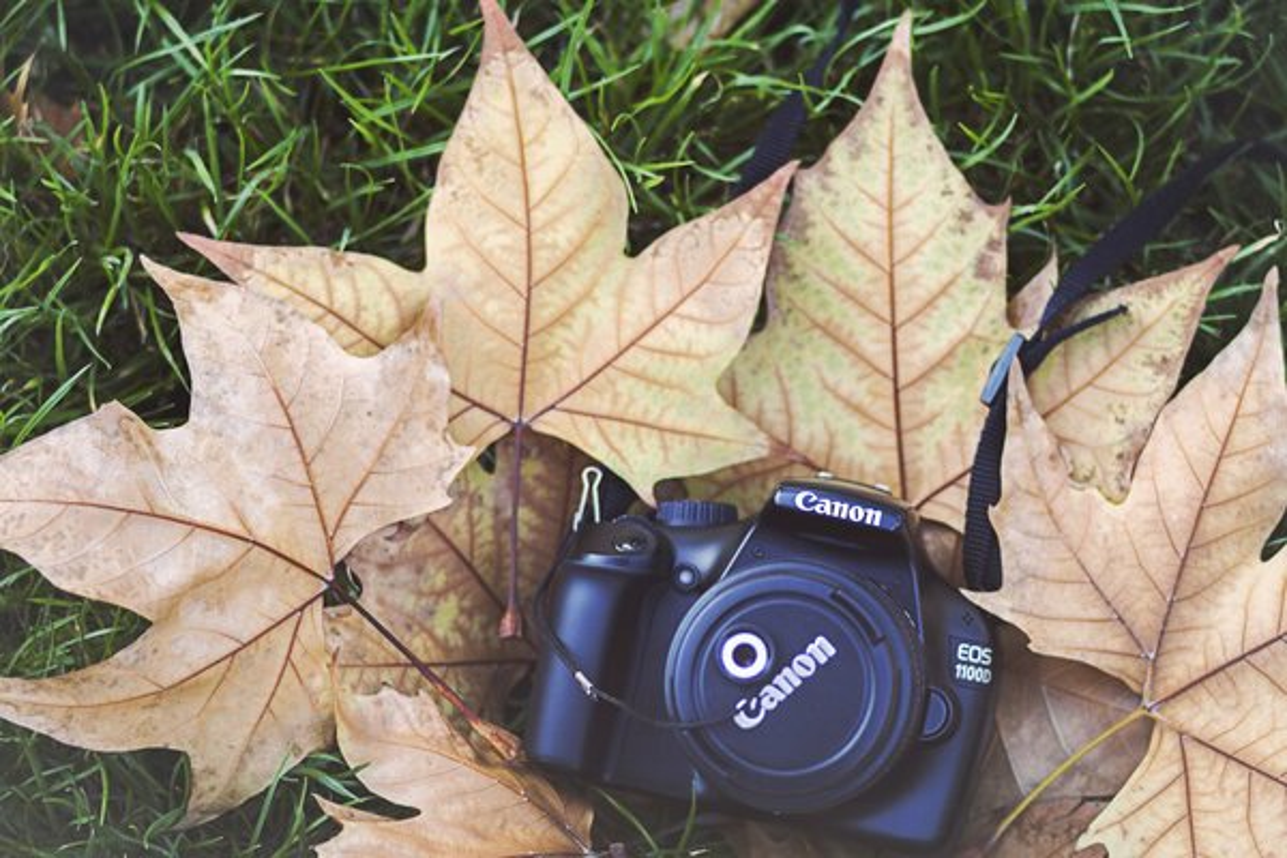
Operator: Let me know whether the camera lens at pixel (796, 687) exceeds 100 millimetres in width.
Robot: No
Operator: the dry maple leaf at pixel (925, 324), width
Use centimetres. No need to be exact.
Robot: 14 centimetres
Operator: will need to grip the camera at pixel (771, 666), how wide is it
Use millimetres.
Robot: 124 millimetres
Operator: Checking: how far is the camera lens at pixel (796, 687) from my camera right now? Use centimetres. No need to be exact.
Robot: 74 centimetres
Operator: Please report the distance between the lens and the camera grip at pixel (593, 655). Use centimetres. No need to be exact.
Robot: 75 centimetres
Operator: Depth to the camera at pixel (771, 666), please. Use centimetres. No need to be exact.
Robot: 74 centimetres
